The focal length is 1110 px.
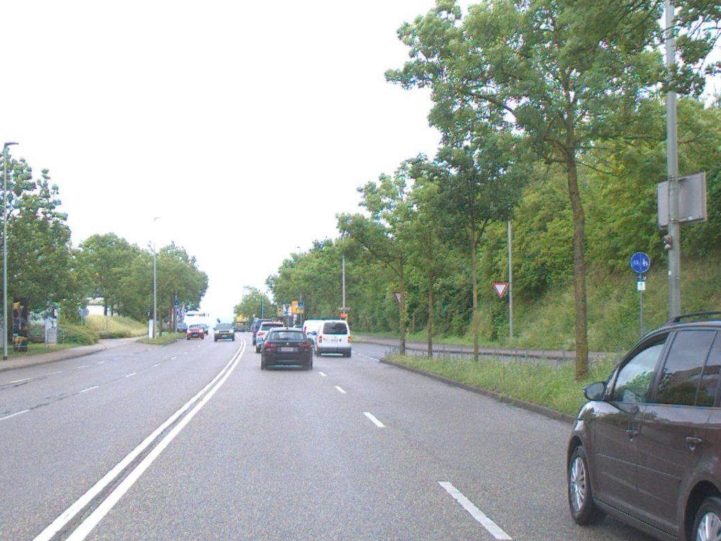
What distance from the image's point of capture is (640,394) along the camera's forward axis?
782 centimetres

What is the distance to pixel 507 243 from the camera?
63887 mm

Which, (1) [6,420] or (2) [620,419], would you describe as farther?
(1) [6,420]

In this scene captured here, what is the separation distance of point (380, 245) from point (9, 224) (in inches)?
802

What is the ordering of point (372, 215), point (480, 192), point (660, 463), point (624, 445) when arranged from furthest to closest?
1. point (372, 215)
2. point (480, 192)
3. point (624, 445)
4. point (660, 463)

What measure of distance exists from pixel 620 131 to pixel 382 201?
26406 millimetres

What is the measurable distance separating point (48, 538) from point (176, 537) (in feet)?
3.00

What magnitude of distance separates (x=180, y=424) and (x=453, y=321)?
195 feet

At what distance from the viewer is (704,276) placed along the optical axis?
4030 cm

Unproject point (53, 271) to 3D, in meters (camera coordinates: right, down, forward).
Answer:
(-16.40, 0.04, 58.59)

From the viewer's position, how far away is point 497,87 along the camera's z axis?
2341cm

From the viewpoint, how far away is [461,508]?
9401mm

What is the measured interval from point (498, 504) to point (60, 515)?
378 cm

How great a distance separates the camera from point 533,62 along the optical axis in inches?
818

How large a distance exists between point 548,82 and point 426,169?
1183cm

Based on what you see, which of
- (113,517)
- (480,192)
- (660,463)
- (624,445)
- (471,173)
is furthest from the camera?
(480,192)

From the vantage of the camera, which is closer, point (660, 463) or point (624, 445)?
point (660, 463)

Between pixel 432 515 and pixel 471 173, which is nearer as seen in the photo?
pixel 432 515

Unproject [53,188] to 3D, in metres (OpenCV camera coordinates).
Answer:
(-16.43, -4.15, 58.84)

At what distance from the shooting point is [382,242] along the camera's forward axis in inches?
1954

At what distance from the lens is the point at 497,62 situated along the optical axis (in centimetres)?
2000

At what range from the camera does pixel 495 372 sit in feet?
89.6

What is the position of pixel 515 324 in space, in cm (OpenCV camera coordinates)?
(815, 274, 5905)
